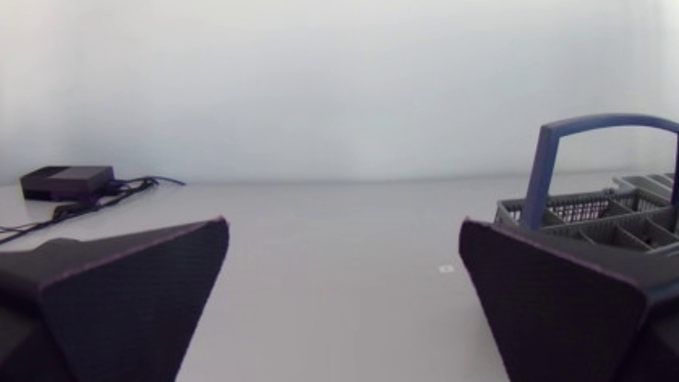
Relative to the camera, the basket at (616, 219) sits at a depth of 28 cm.
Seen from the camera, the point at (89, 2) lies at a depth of 67 cm.
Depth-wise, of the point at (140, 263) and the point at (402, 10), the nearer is the point at (140, 263).
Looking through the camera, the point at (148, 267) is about 7 cm away.
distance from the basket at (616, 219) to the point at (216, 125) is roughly 76 cm
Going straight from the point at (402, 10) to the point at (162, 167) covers 66 cm.
